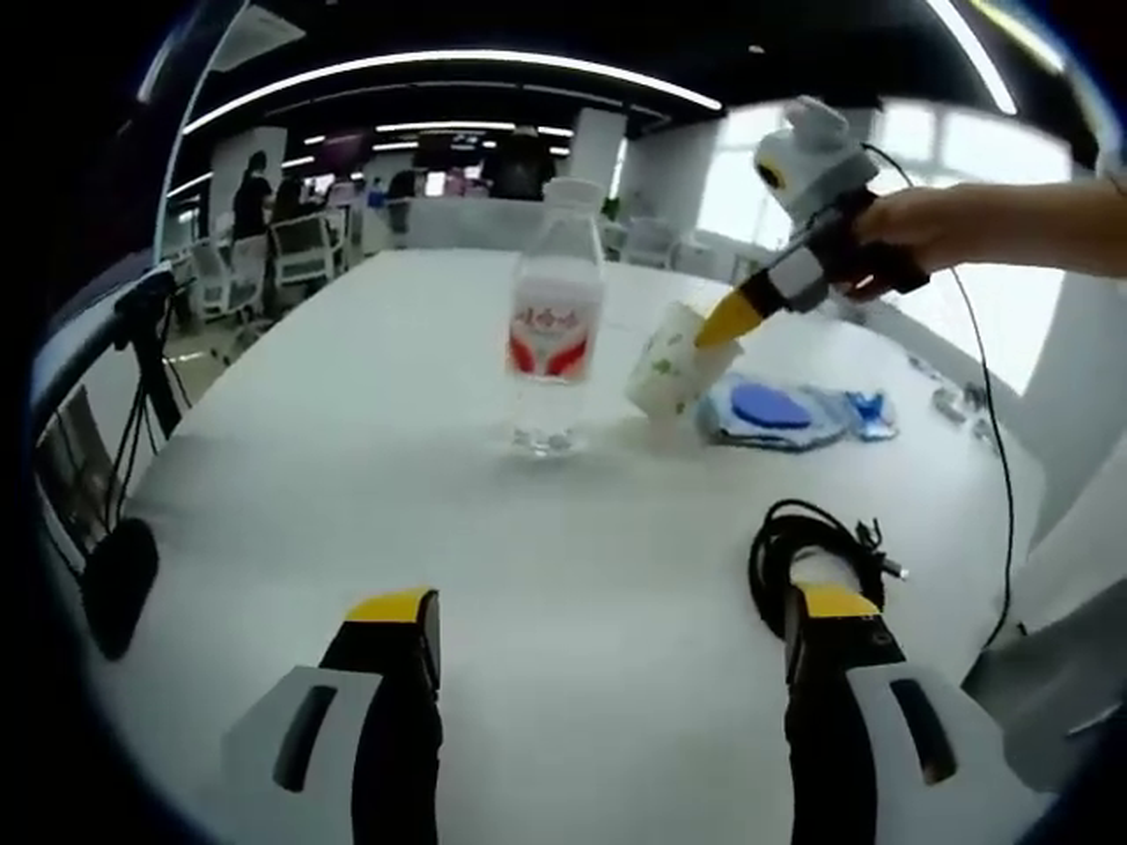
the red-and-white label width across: 5 centimeters
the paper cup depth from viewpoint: 26 centimeters
